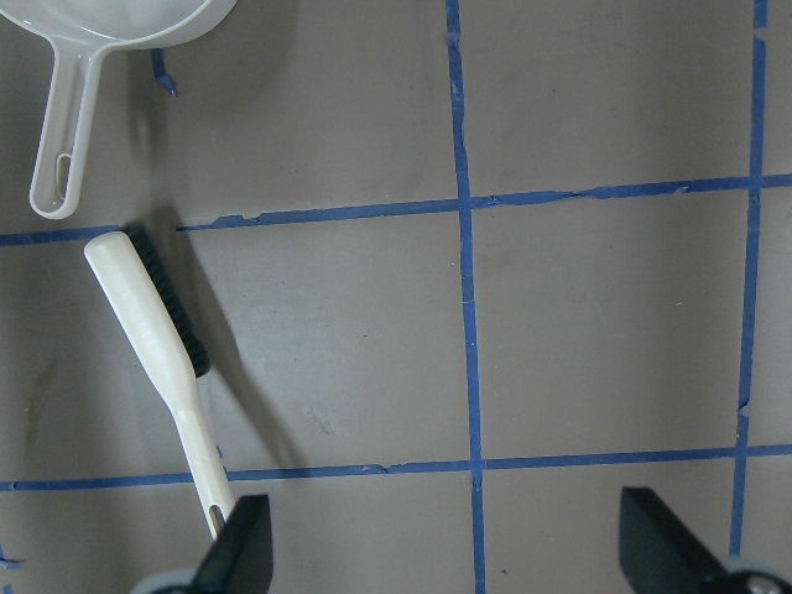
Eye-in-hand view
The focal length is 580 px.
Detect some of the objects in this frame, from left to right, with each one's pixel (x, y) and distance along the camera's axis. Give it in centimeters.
white plastic strainer: [81, 34], 44.3 cm
white brush: [126, 266], 45.3 cm

